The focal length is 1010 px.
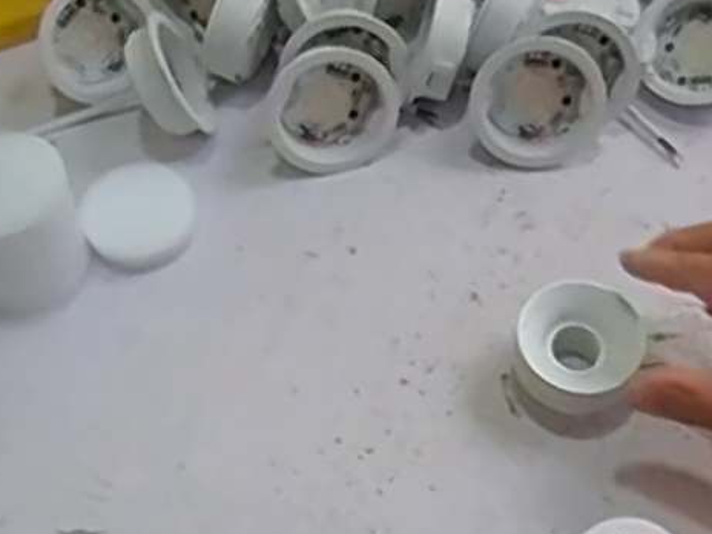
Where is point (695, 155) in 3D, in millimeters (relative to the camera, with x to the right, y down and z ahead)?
(191, -63, 560)

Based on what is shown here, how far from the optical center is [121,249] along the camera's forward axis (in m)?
0.536

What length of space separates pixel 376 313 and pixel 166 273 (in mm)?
112

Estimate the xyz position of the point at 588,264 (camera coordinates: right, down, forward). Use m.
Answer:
(0.122, -0.001, 0.525)

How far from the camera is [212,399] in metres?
0.492

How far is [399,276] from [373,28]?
0.138m

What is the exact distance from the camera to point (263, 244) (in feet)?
1.776

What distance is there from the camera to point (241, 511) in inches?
18.14

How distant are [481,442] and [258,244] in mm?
161

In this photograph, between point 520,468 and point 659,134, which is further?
point 659,134

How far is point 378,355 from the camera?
0.503m

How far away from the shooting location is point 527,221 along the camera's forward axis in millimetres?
542

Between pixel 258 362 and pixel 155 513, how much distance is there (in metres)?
0.087

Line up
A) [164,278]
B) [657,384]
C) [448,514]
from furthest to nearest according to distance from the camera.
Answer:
1. [164,278]
2. [448,514]
3. [657,384]

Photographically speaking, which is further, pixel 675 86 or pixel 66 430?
pixel 675 86

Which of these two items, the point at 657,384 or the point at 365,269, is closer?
the point at 657,384

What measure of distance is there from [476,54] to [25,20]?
0.281 m

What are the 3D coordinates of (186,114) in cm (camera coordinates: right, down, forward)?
(-9.2, -8.3, 55.0)

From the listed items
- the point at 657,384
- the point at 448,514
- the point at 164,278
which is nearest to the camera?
the point at 657,384

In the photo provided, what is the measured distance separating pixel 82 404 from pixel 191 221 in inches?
4.49

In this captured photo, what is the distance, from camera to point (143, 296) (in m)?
0.522

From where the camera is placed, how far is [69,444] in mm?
482

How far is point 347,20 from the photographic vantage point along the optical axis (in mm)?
549
